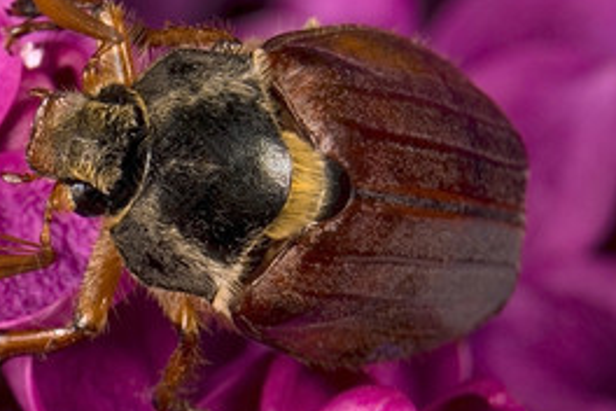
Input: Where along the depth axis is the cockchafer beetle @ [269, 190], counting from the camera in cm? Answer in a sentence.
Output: Looking through the camera, the cockchafer beetle @ [269, 190] is about 10.4 cm away.
